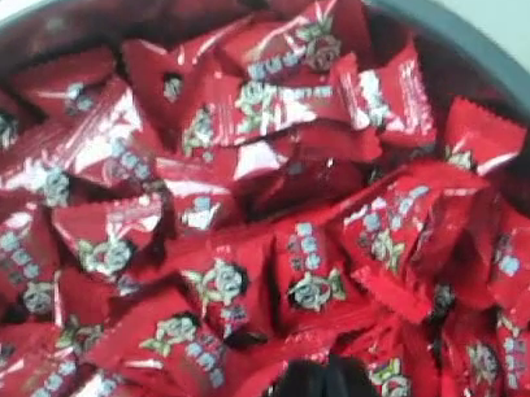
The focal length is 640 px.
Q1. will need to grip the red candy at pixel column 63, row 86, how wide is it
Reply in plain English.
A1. roughly 0.6 in

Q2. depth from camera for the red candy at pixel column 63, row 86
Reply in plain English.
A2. Depth: 7.3 in.

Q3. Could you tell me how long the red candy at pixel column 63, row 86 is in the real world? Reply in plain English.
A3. Best guess, 1.0 in.

